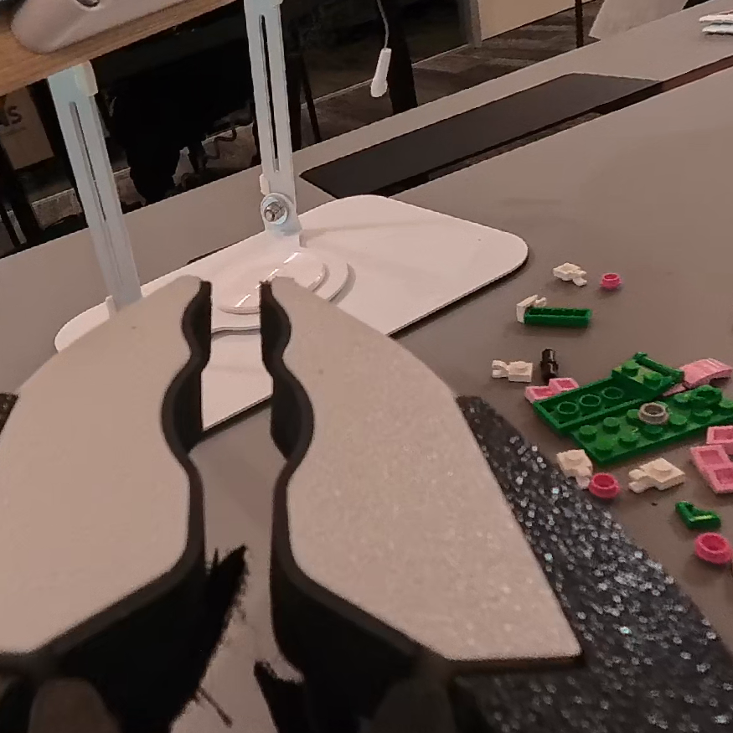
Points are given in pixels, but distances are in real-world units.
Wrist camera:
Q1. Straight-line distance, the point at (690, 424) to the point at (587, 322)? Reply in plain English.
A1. Straight line: 68mm.

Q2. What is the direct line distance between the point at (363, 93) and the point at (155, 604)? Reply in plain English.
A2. Roughly 3970mm in a straight line.

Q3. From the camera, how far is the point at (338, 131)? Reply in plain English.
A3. 3204mm.

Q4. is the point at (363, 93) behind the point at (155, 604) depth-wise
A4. yes

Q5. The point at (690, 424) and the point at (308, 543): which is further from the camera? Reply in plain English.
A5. The point at (690, 424) is deeper.

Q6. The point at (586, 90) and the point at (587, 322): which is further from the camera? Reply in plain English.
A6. The point at (586, 90) is the farther one.

